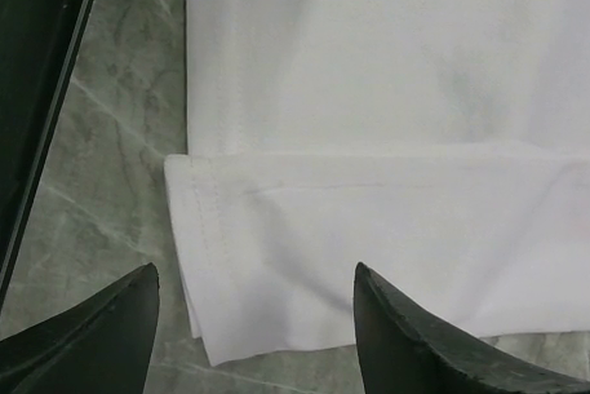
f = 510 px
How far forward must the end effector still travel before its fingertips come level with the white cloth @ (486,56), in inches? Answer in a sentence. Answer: Along where the gripper points, the separation between its tips and the white cloth @ (486,56) is 3.8 in.
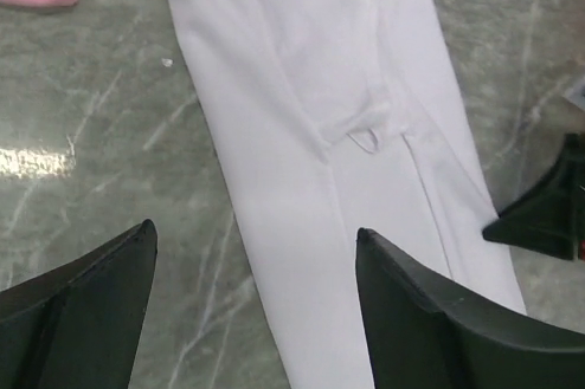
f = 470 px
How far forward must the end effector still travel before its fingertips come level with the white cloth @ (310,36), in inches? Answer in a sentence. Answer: Along where the gripper points, the separation between its tips and the white cloth @ (310,36) is 10.4 in.
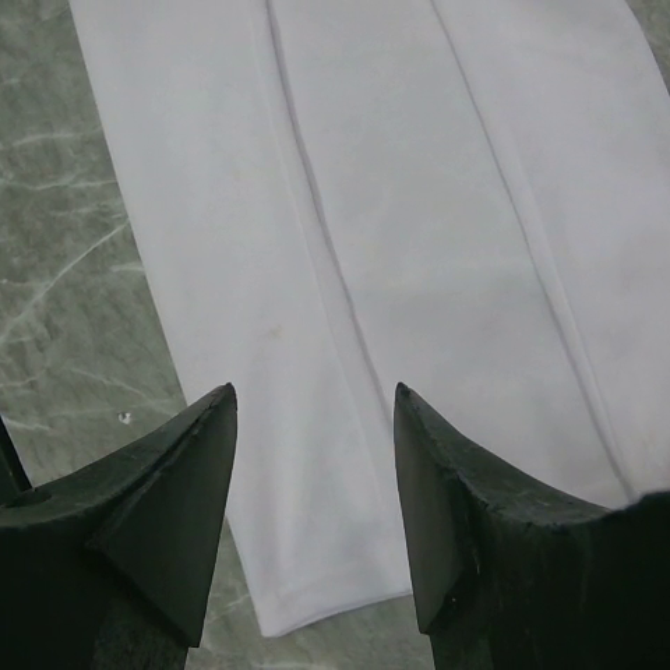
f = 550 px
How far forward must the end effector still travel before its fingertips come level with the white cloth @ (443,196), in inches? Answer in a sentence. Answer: Along where the gripper points, the separation between its tips and the white cloth @ (443,196) is 5.6 in.
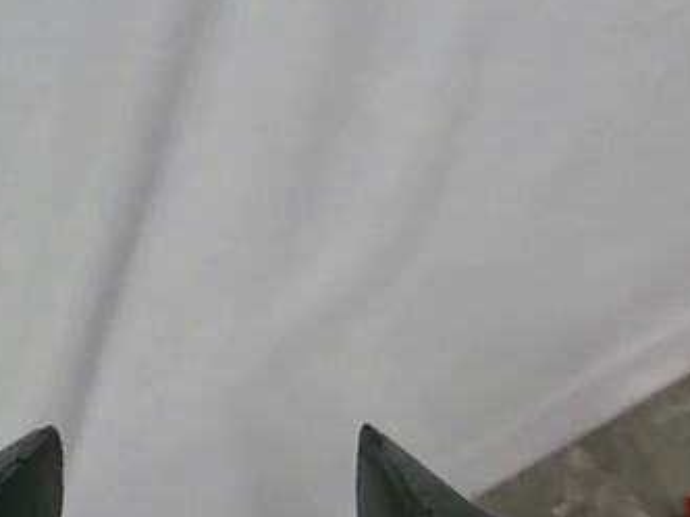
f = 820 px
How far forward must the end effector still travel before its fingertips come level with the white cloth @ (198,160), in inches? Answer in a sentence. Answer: Along where the gripper points, the separation between its tips and the white cloth @ (198,160) is 5.5 in.
